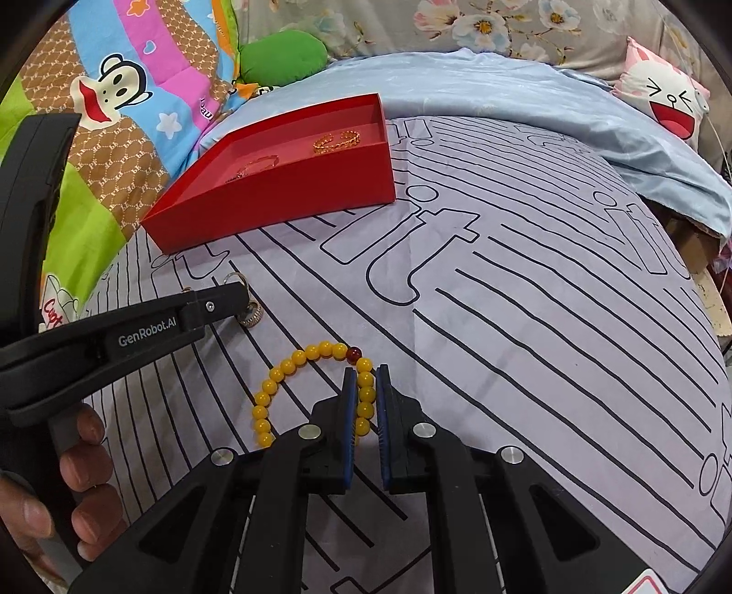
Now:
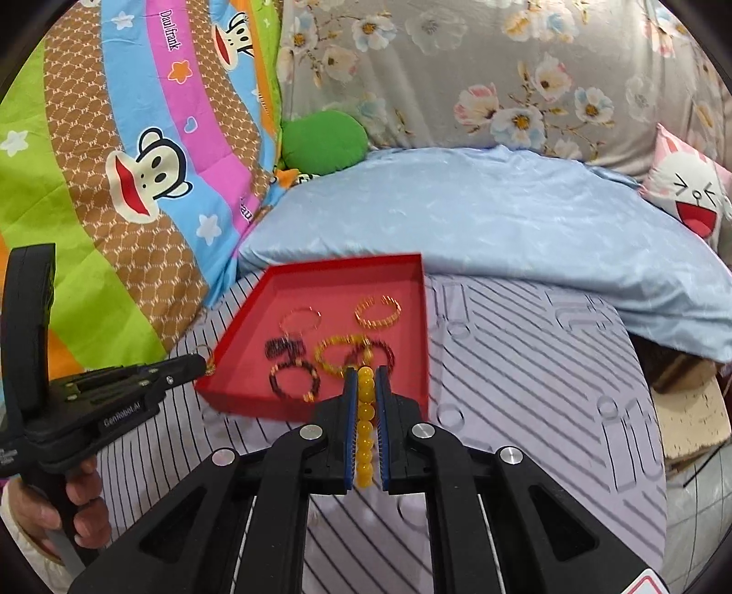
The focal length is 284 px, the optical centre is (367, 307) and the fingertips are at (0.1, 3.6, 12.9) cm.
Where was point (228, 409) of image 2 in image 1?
[176, 242]
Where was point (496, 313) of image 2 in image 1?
[462, 133]
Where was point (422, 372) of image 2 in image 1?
[385, 166]
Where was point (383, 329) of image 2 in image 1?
[341, 149]
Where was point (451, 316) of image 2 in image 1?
[414, 136]
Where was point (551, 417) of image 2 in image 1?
[541, 194]
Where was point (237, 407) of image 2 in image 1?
[184, 230]
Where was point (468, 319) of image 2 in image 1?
[432, 136]
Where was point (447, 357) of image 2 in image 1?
[412, 157]
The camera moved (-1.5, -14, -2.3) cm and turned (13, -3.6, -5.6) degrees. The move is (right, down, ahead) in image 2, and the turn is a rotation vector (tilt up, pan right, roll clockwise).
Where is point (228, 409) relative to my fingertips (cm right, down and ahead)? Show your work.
Match in image 1: (176, 242)
Lens distortion: too large to triangulate
Depth ≈ 27.0 cm
Right of the camera ≈ -15.2 cm
Down from the camera ≈ 11.1 cm
Offset = (right, down, depth) - fingertips = (-15.2, 11.1, 27.0) - (0.1, 3.6, 12.9) = (-15.3, 7.5, 14.1) cm
Between the fingers? no
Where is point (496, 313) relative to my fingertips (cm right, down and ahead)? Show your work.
Match in image 1: (462, 133)
Lens distortion: too large to triangulate
Depth ≈ 33.9 cm
Right of the camera ≈ 16.6 cm
Down from the camera ≈ 0.7 cm
Offset = (right, down, depth) - fingertips = (16.6, 0.7, 33.9) - (0.1, 3.6, 12.9) = (16.5, -2.9, 21.0) cm
Between the fingers? no
